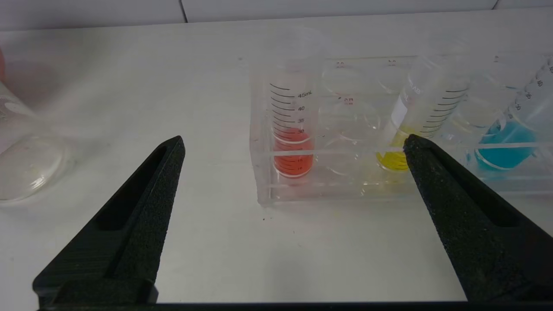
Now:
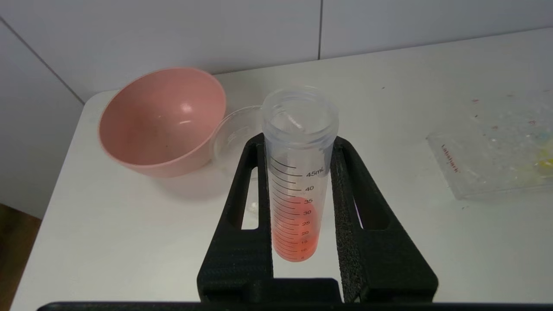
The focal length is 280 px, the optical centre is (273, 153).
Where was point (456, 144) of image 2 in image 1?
hidden
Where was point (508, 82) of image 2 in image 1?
[395, 68]
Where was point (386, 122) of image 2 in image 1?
[223, 100]
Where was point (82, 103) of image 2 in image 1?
out of view
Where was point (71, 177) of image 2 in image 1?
out of view
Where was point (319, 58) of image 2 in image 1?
[186, 21]
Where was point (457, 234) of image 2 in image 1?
[241, 256]
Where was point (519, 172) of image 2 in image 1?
[358, 178]
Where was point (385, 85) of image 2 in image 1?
[244, 57]
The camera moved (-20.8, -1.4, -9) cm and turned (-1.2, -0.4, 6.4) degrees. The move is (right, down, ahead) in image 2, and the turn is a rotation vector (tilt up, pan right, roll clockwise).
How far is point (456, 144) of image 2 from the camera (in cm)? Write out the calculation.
Same point in image 1: hidden, so can't triangulate
Estimated depth ≈ 34.3 cm
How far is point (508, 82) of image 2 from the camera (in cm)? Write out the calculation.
Same point in image 1: (395, 68)
Lens distortion: small
Without the rotation = (395, 68) rotated by (1.2, 0.4, -6.4) degrees = (388, 48)
Parallax in x = 388 - 508 = -120 px
Pixels from centre = 388 - 273 = 115 px
Depth = (focal length · move right - pixels from centre · move ahead) / parallax = (280 · (-20.8) - 115 · (-9)) / (-120) = (-5824 - (-1035)) / (-120) = -4789 / (-120) = 39.9 cm
